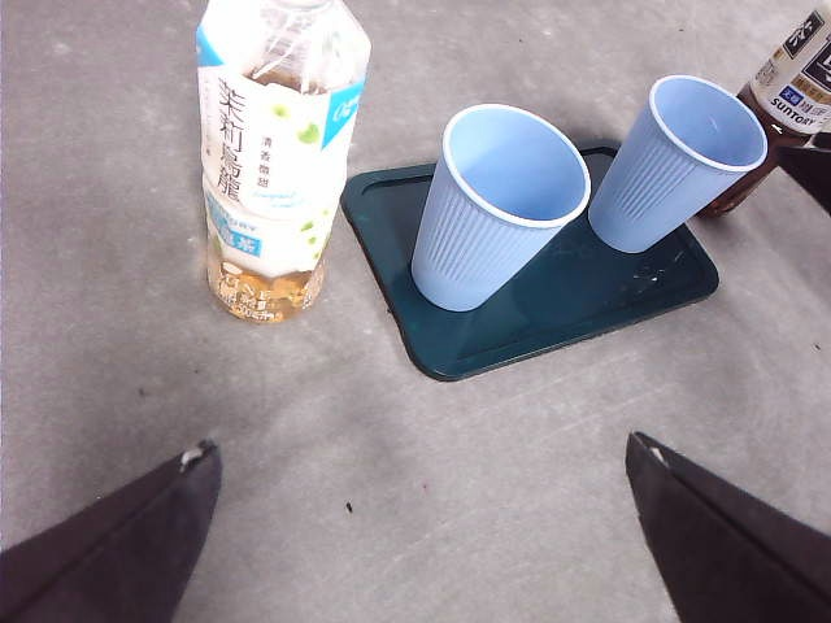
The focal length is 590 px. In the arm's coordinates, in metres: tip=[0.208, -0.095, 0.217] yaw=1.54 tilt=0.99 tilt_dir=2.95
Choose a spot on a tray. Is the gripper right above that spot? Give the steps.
Tray: pixel (571, 313)
Spot straight below the gripper: (331, 609)
Offset right in the picture ≈ 0.149 m
Offset up in the picture ≈ 0.188 m
Picture right, in the arm's axes = (cos(yaw), sin(yaw)) = (cos(1.54), sin(1.54)) = (0.031, 1.000)
Picture up, in the arm's axes = (-sin(yaw), cos(yaw)) = (-1.000, 0.031)
Move = offset right * picture right + offset up * picture up = 0.149 * (0.031, 1.000) + 0.188 * (-1.000, 0.031) = (-0.183, 0.155) m
New position = tip + move = (0.208, -0.095) + (-0.183, 0.155) = (0.025, 0.060) m
Distance to move = sqrt((-0.183)^2 + 0.155^2) = 0.240 m
Lined up (within 0.02 m)? 0.240 >= 0.02, so no
